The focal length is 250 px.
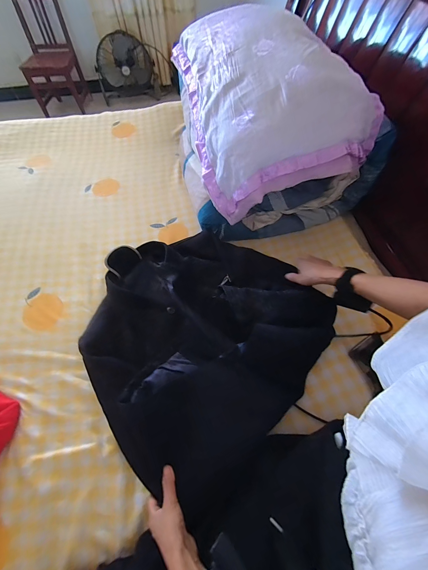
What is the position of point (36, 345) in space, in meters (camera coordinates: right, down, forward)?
(-0.426, 0.144, 0.602)

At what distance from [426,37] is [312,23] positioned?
0.523 meters

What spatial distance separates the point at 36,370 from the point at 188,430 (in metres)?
0.374

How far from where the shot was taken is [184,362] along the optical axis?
0.549 metres

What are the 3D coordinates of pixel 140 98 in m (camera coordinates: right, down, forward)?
(-0.666, -1.686, 2.279)

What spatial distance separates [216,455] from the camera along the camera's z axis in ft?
1.584

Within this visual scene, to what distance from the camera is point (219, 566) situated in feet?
1.111

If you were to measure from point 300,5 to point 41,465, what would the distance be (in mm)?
1680

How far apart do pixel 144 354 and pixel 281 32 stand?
836 mm

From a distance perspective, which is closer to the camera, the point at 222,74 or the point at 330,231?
the point at 222,74

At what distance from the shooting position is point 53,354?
58.7 cm

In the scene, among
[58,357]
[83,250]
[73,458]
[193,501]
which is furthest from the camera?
[83,250]

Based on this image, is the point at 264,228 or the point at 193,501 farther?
the point at 264,228

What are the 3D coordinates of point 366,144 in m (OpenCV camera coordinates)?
(0.355, -0.326, 0.584)

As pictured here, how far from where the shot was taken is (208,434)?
50.0 centimetres

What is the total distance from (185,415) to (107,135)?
1.165 metres

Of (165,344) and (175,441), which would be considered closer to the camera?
(175,441)

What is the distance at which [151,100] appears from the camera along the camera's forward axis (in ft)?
7.538

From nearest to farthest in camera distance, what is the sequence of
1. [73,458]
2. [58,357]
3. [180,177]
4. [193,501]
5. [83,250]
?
[193,501], [73,458], [58,357], [83,250], [180,177]

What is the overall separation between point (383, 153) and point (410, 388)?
0.669 m

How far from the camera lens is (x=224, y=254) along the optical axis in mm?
697

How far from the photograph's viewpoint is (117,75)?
2128mm

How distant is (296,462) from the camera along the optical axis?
467 mm
